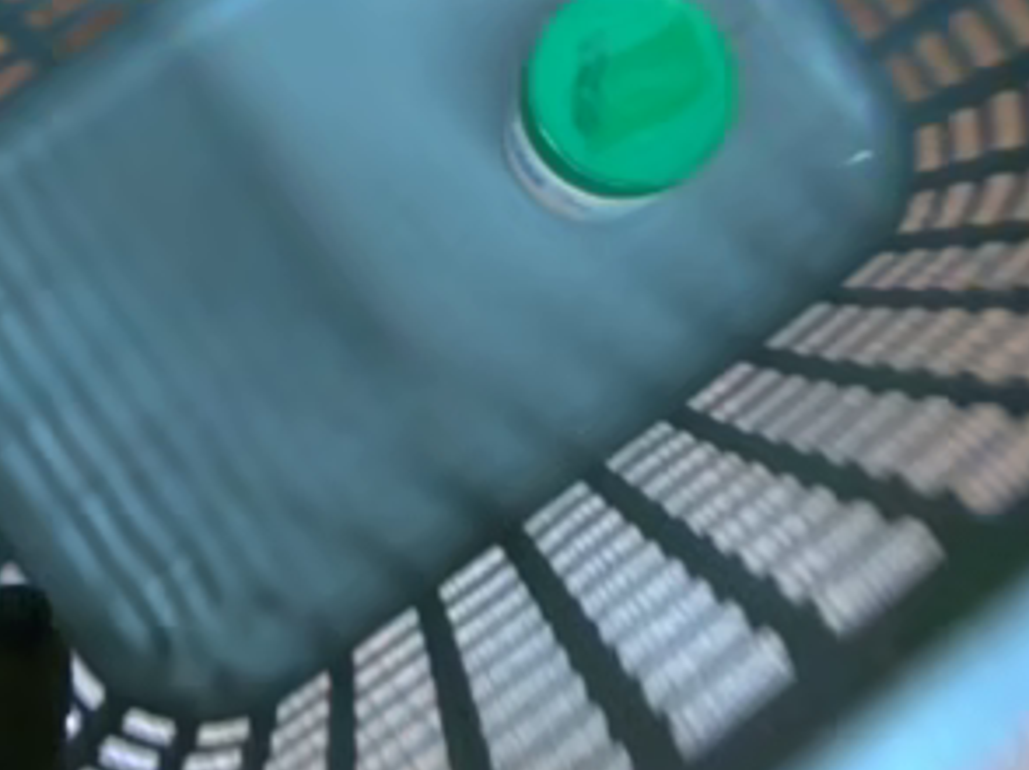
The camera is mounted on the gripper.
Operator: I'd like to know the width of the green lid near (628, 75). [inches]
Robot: Approx. 2.6 in
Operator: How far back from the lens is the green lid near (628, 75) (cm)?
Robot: Approx. 35.2 cm
